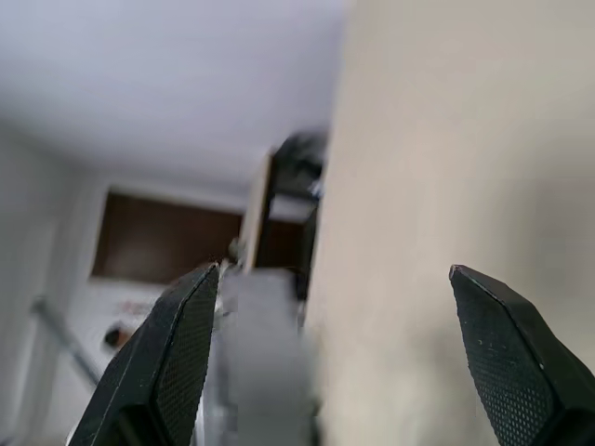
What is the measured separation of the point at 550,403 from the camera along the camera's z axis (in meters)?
0.06

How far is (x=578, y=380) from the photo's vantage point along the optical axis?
64 millimetres

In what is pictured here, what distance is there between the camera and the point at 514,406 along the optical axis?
7.3 centimetres

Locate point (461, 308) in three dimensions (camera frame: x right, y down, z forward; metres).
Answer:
(0.045, 0.024, 0.098)

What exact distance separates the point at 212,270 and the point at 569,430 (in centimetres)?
8.3

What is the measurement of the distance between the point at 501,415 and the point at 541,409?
1.4 cm

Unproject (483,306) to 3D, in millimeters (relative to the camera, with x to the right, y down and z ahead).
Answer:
(45, 20, 85)

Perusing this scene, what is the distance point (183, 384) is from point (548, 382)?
2.70 inches

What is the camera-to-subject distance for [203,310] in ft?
0.30

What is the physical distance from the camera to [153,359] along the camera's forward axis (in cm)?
6.6

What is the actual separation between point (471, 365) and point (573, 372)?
30 mm

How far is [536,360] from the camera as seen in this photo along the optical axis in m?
0.07

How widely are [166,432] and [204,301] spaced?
3.2 centimetres

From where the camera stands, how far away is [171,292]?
0.09m

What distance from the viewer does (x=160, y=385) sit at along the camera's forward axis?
0.209ft

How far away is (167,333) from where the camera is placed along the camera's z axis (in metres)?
0.07

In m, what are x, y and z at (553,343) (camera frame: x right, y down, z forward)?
(0.050, 0.024, 0.070)

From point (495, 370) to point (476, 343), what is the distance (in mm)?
10
